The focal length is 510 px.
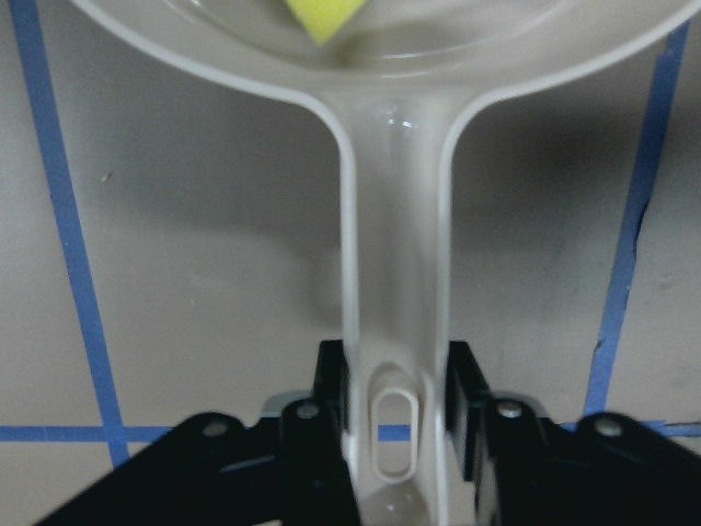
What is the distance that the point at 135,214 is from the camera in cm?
21.2

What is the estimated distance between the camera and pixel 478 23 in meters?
0.17

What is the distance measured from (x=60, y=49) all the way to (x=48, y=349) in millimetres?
130

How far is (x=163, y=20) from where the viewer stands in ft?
0.51

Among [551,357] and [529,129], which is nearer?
[529,129]

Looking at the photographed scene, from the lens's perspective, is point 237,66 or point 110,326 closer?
point 237,66

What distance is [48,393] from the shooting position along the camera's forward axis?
24.0 centimetres

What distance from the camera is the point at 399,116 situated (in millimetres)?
162

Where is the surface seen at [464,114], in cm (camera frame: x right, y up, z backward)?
(3.2, 4.3, -14.7)

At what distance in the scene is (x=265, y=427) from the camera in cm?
10.5

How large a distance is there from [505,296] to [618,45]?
4.45 inches

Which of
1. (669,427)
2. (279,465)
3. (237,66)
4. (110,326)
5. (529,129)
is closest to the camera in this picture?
(279,465)

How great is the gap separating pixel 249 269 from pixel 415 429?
0.335 ft

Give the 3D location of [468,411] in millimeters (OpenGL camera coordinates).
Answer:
(27, -35, -119)

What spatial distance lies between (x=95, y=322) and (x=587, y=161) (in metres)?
0.22

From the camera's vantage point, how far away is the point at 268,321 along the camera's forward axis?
228mm

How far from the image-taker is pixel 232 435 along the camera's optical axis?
0.10 m

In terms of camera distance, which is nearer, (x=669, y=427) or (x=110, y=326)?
(x=110, y=326)

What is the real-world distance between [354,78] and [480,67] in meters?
0.04

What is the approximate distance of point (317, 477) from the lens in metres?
0.09

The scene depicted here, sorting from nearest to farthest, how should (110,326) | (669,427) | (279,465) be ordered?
(279,465) < (110,326) < (669,427)

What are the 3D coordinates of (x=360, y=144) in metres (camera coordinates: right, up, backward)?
(0.002, 0.037, -0.161)

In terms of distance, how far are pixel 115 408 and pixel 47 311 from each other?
55 mm
